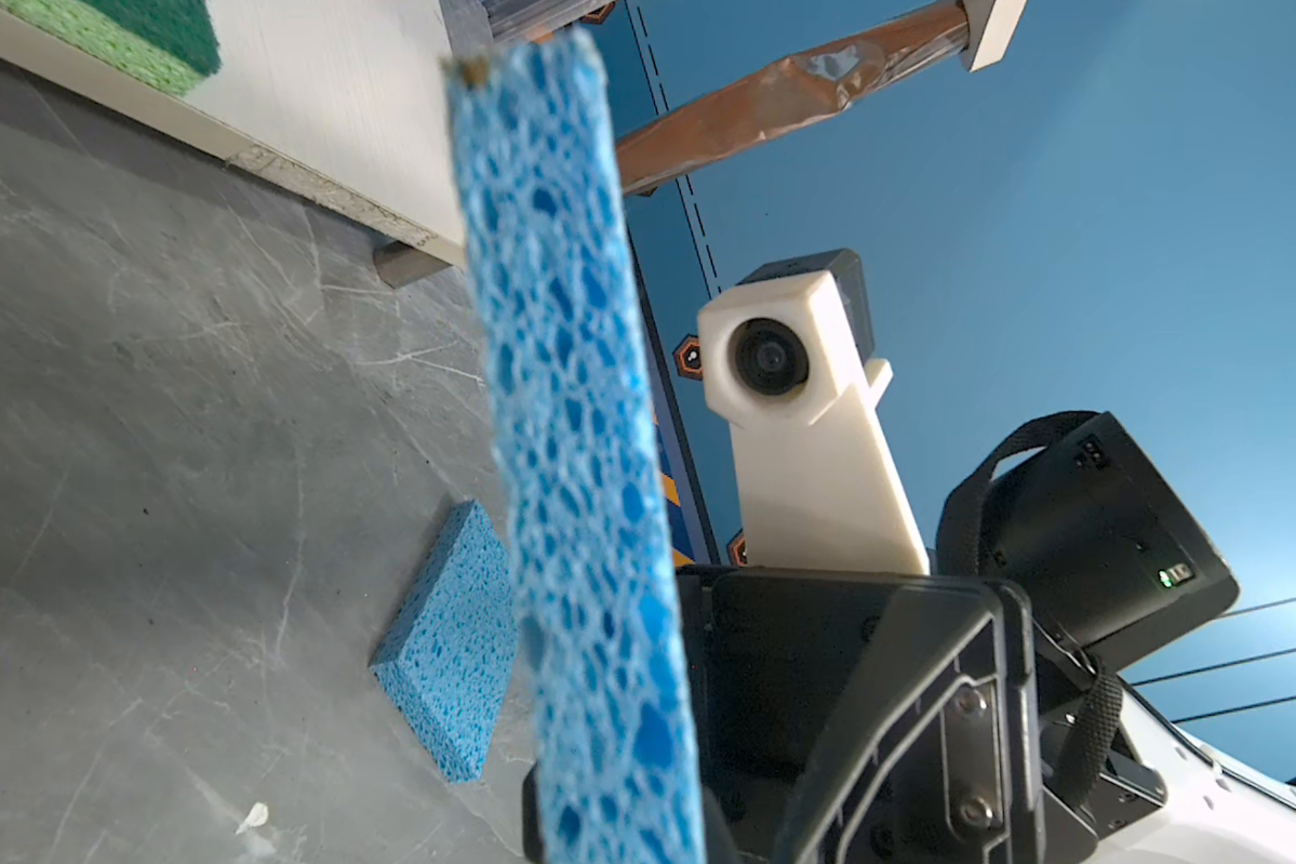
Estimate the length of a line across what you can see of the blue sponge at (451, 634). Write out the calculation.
Real span ≈ 12.0 cm
Endpoints: (421, 739), (487, 514)
Span in pixels = sqrt((487 - 421)^2 + (739 - 514)^2) = 234 px
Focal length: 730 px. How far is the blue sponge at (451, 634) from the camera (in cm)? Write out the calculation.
Depth = focal length * real span / span in pixels = 730 * 12.0 / 234 = 37.4 cm
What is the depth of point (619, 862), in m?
0.064
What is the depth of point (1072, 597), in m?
0.230
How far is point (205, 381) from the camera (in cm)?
27.8
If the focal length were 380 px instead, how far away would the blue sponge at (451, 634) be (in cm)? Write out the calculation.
Depth = focal length * real span / span in pixels = 380 * 12.0 / 234 = 19.5 cm
